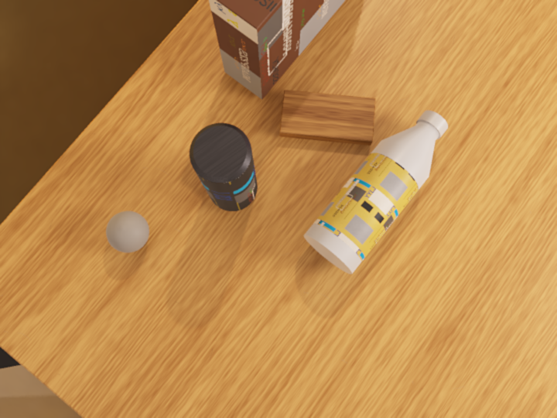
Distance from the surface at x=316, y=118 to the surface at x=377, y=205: 0.13 m
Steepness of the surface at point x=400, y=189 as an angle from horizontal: 30 deg
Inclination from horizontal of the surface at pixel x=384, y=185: 1 deg
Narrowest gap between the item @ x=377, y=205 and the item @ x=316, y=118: 0.01 m
